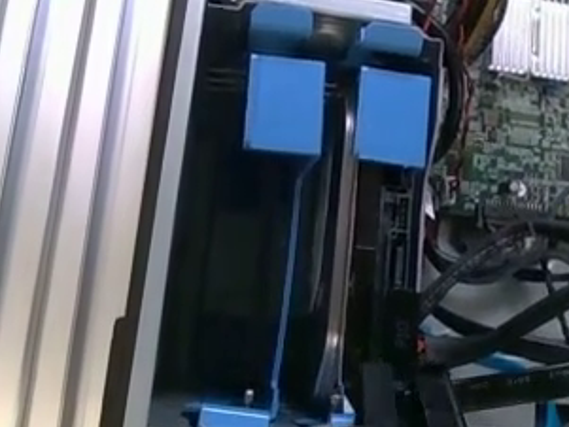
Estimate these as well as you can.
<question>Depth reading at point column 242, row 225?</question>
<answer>~0.338 m</answer>
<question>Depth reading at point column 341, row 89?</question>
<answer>~0.210 m</answer>
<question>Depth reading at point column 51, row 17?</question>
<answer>~0.360 m</answer>
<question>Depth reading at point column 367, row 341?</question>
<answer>~0.199 m</answer>
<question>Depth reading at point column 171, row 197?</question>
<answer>~0.182 m</answer>
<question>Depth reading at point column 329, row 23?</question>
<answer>~0.205 m</answer>
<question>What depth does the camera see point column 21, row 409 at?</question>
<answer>~0.331 m</answer>
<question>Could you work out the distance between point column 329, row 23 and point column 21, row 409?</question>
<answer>~0.222 m</answer>
